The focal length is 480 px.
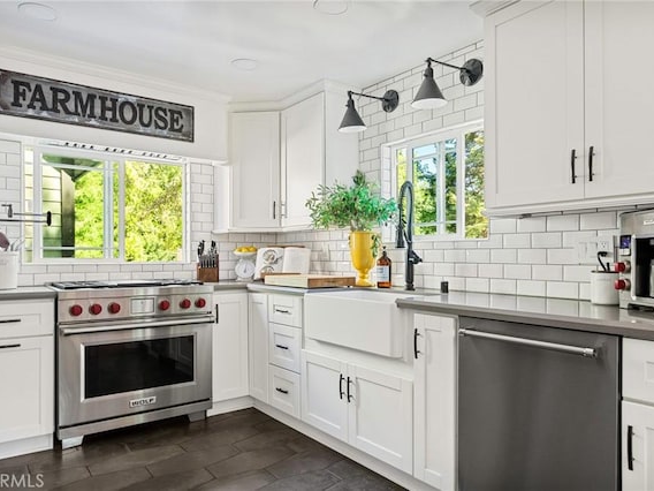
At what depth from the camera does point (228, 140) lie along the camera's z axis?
3.85 m

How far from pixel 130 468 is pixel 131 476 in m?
0.10

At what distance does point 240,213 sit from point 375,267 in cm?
128

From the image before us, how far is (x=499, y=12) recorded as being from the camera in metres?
2.26

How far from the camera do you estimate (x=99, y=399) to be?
290cm

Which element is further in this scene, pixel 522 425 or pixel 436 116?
pixel 436 116

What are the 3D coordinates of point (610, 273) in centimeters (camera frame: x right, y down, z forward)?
(119, 12, 201)

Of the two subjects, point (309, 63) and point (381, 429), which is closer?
point (381, 429)

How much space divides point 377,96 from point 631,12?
1903 millimetres

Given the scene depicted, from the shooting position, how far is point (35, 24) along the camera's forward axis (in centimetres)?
261

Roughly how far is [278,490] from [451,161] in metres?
2.14

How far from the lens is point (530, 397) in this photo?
5.82 ft

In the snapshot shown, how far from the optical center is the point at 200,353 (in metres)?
3.30

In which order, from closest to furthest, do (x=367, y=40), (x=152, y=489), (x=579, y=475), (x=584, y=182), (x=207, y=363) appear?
(x=579, y=475) < (x=584, y=182) < (x=152, y=489) < (x=367, y=40) < (x=207, y=363)

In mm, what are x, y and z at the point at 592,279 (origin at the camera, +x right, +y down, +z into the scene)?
(1143, 146, 2071)

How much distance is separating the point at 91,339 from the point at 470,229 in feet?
7.82

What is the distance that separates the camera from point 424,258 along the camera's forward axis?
123 inches

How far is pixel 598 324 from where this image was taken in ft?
5.12

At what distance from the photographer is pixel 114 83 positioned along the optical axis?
3.27 meters

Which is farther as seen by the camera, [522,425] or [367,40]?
[367,40]

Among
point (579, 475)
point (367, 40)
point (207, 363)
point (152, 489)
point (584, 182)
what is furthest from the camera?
point (207, 363)

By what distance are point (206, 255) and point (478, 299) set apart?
2.24 metres

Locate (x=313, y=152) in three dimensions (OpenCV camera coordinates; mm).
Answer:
(-97, -679, 3532)
